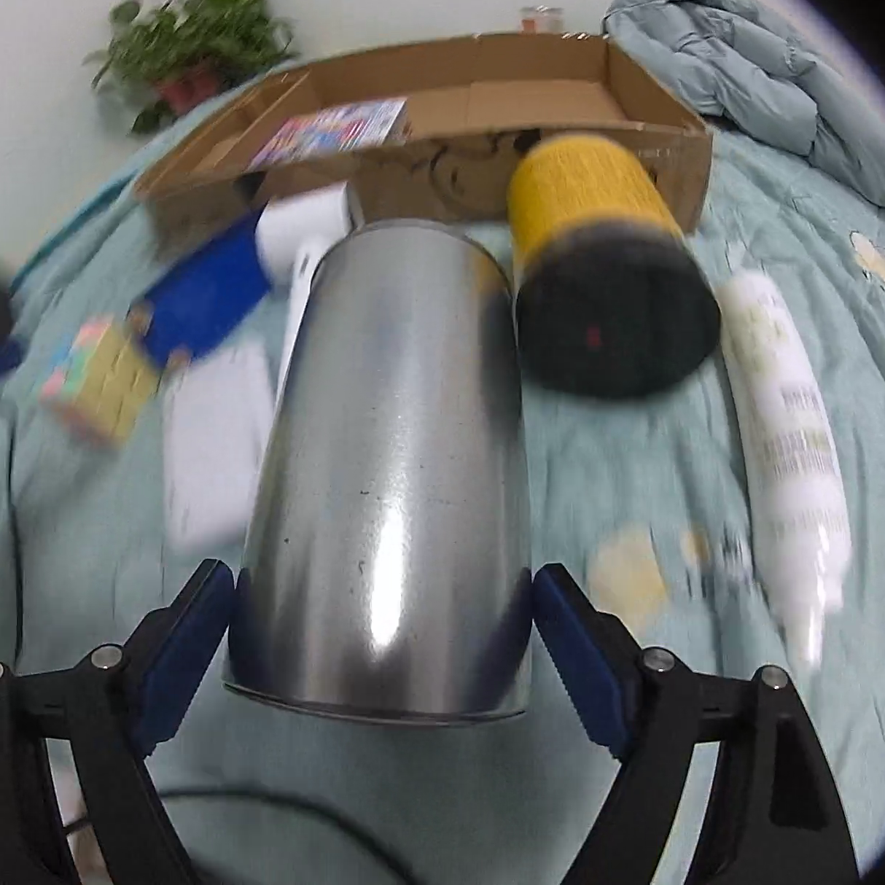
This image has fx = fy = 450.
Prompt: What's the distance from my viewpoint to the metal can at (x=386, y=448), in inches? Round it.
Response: The depth is 4 inches.

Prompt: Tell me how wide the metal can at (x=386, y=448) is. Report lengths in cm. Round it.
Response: It's about 7 centimeters across.

